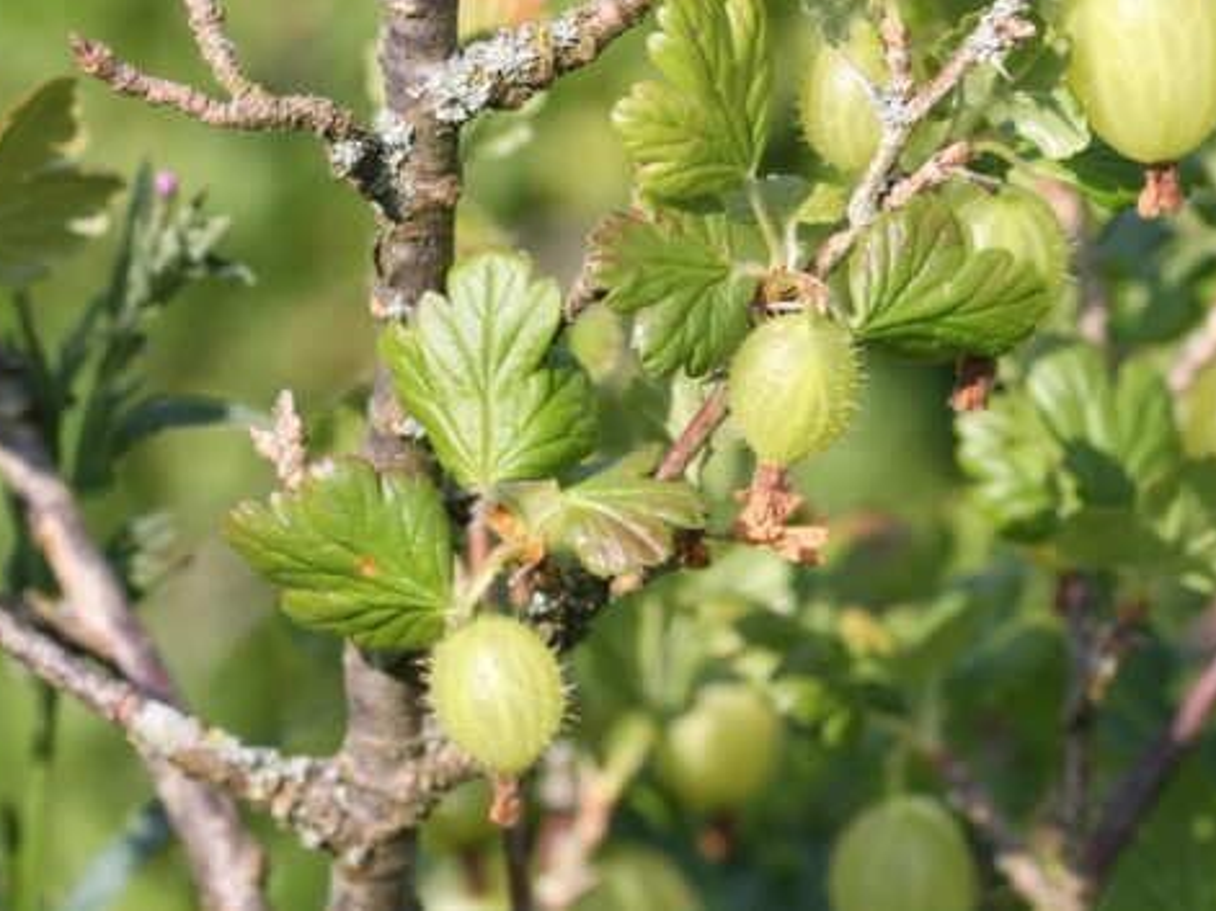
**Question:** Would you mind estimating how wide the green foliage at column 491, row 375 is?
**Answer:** 0.9 inches.

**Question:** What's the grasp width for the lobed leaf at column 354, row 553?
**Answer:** 0.9 inches.

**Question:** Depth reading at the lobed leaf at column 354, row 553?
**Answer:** 15.4 inches.

